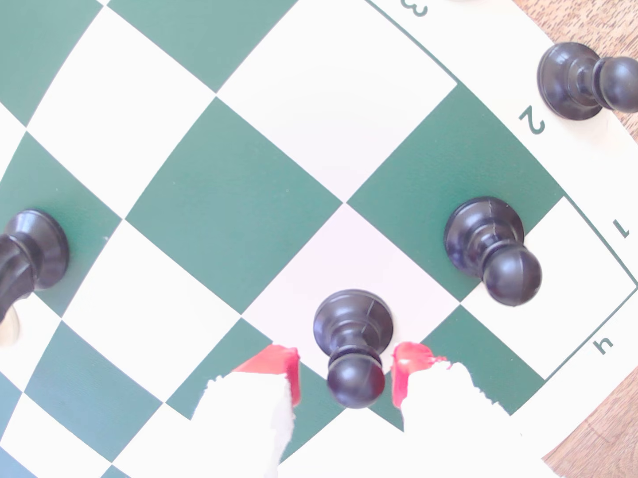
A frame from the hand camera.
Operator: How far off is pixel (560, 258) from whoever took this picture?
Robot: 0.122 meters
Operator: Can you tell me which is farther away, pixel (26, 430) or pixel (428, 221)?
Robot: pixel (26, 430)
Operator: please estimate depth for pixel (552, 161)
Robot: 0.115 meters
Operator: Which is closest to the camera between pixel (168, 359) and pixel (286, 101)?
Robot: pixel (286, 101)
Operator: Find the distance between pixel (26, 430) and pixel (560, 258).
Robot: 0.170 meters
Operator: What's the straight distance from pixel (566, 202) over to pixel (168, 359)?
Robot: 0.106 meters
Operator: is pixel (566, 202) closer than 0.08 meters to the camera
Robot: nope
